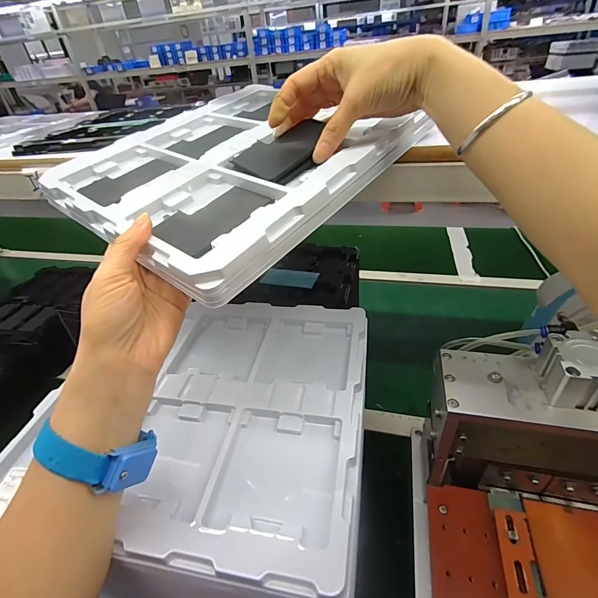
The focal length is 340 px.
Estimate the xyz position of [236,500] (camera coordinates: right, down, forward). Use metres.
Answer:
(-0.049, 0.158, 0.270)

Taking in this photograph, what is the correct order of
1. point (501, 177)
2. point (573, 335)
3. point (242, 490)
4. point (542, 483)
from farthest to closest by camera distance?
1. point (542, 483)
2. point (573, 335)
3. point (242, 490)
4. point (501, 177)

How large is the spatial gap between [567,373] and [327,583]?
24.8 centimetres

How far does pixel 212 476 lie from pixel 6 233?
4.777 ft

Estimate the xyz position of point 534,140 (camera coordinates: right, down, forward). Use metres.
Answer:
(0.150, -0.101, 0.219)

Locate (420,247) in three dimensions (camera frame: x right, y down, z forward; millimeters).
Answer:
(353, -149, 1004)

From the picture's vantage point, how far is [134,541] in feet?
0.817

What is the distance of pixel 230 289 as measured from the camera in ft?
0.747

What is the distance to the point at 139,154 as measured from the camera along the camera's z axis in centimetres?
38.3

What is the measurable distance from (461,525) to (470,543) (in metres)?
0.017

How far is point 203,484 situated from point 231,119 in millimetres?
393

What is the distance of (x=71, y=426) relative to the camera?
8.60 inches

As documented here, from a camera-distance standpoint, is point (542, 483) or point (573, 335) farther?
point (542, 483)

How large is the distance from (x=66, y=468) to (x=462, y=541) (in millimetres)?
366

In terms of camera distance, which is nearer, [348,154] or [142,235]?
[142,235]

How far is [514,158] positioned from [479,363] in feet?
0.677

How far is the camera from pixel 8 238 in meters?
1.273

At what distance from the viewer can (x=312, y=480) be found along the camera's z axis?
0.278 metres

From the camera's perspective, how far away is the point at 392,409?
600mm

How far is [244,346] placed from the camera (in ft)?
1.318

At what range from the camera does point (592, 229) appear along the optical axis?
208 millimetres

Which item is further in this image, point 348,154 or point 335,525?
point 348,154

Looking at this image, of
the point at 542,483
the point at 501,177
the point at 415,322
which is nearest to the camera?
the point at 501,177
